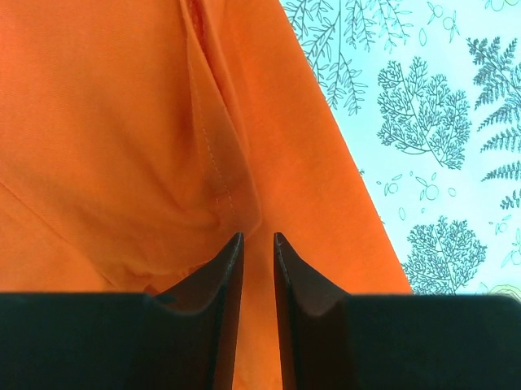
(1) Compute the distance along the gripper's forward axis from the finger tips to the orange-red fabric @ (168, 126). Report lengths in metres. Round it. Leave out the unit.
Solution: 0.04
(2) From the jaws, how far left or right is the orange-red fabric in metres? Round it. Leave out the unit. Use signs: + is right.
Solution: -0.04
